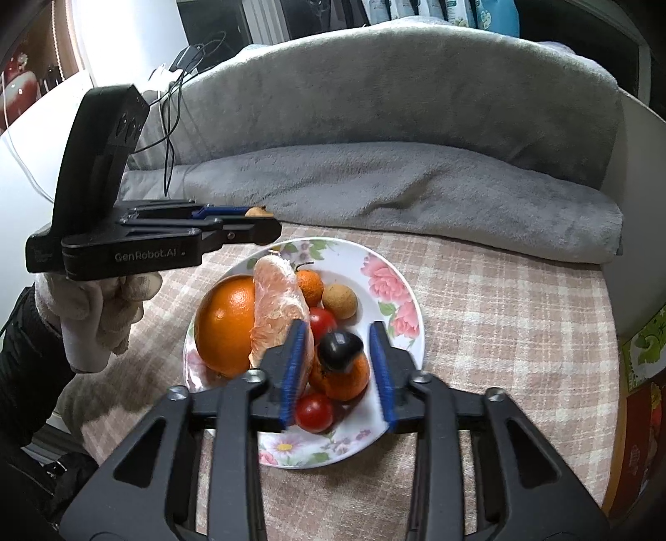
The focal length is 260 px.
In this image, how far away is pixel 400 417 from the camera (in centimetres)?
6.5

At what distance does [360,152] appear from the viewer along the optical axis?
23.9cm

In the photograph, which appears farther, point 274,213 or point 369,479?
point 274,213

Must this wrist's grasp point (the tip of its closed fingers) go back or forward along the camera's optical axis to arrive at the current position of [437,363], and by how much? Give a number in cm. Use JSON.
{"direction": "forward", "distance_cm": 3.4}

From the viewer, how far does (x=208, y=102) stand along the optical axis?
260mm

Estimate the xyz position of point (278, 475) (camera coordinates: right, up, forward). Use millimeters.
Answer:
(-38, -142, 125)

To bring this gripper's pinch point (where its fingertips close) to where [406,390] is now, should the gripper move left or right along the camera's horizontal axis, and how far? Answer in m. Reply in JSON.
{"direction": "right", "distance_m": 0.022}

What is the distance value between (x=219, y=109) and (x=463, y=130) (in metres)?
0.290

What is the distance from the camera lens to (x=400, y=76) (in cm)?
18.1

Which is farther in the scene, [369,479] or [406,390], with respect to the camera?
[369,479]

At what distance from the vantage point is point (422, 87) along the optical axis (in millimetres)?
182

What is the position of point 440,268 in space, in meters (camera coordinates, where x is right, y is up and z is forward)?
(0.094, -0.005, 0.216)

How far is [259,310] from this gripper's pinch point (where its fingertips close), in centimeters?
4.8

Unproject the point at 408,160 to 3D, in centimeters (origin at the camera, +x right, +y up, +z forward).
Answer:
(6.9, 9.6, 22.0)

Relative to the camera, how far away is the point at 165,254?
0.107 metres

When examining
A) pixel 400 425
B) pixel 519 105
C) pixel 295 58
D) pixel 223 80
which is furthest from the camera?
pixel 223 80

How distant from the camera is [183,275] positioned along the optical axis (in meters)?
0.276

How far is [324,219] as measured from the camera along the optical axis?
27.1cm

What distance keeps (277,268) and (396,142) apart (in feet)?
0.574

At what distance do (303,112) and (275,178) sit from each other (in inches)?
3.26

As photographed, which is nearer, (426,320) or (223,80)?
(426,320)

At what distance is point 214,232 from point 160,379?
0.553 feet

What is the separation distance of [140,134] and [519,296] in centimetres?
34.0

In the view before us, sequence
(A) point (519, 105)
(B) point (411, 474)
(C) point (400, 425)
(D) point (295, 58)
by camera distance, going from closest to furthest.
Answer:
1. (C) point (400, 425)
2. (B) point (411, 474)
3. (A) point (519, 105)
4. (D) point (295, 58)

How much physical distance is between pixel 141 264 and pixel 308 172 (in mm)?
205

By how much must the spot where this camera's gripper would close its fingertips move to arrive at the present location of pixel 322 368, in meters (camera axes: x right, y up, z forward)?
(-0.008, -0.023, 0.008)

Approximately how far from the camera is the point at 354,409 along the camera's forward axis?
0.137 meters
